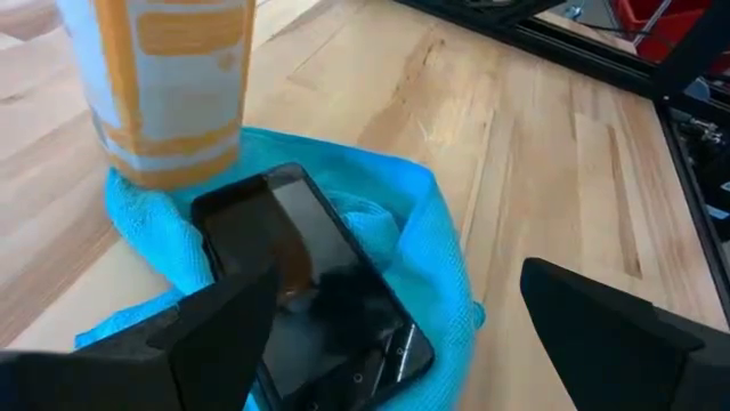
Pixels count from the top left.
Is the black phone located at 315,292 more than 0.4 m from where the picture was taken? Nope.
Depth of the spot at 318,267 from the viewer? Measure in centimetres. ~19.5 cm.
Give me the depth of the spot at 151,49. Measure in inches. ~6.3 in.
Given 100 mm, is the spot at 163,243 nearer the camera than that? Nope.
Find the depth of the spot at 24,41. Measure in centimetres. ~29.5 cm.
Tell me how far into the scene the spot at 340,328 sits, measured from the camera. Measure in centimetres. ~17.5 cm.
